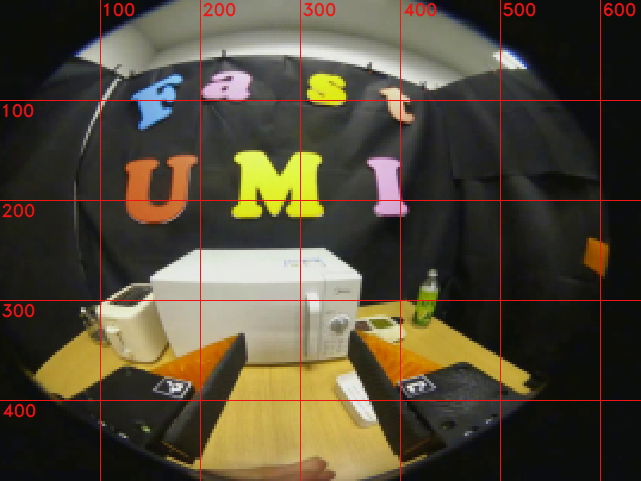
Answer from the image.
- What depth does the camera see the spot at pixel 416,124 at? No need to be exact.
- The spot at pixel 416,124 is at a depth of 84 cm.
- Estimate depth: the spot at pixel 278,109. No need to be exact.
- The distance between the camera and the spot at pixel 278,109 comes out to 71 cm.
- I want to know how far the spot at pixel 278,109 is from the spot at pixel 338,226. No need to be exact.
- A string stretched from the spot at pixel 278,109 to the spot at pixel 338,226 would measure 60 cm.
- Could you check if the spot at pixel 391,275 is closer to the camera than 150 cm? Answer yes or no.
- Yes
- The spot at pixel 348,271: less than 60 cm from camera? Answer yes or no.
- Yes
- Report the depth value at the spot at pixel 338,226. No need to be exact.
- The depth of the spot at pixel 338,226 is 80 cm.
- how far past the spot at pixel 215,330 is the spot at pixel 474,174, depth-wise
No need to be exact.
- The extra depth of the spot at pixel 474,174 over the spot at pixel 215,330 is 43 cm.
